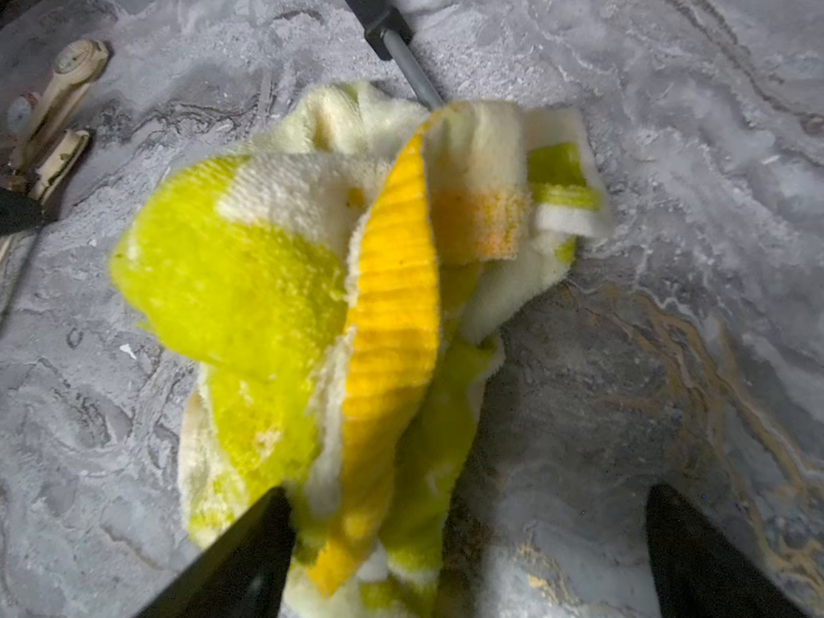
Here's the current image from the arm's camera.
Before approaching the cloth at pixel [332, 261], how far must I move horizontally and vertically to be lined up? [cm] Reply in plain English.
Go 3.4 cm to the left and 4.7 cm up.
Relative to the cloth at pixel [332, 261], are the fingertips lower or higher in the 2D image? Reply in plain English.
The fingertips are lower in the 2D image.
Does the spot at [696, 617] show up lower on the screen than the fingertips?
Yes.
